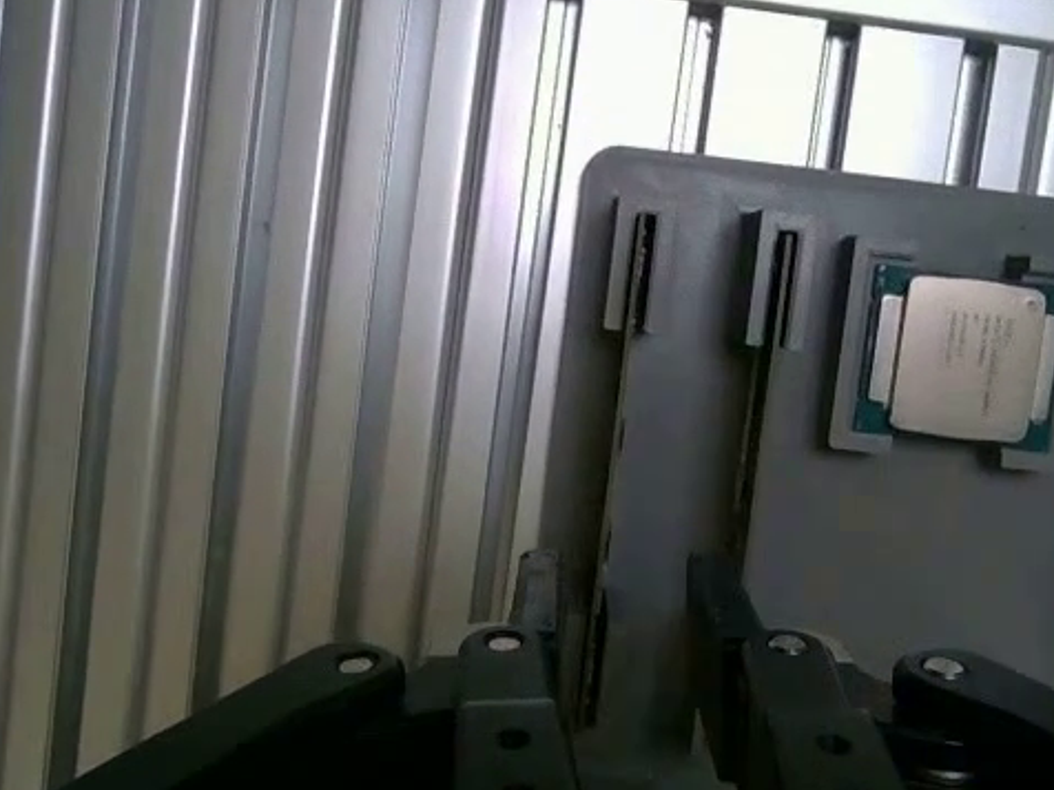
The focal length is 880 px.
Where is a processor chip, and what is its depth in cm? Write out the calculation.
Pixel: (970, 364)
Edges: (965, 439), (980, 281)
Apparent span = sqrt((980 - 965)^2 + (439 - 281)^2) = 159 px
True span: about 4.2 cm
Depth = focal length * true span / apparent span = 880 * 4.2 / 159 = 23.2 cm
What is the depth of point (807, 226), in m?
0.217
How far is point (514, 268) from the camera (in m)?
0.249
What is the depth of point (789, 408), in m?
0.243
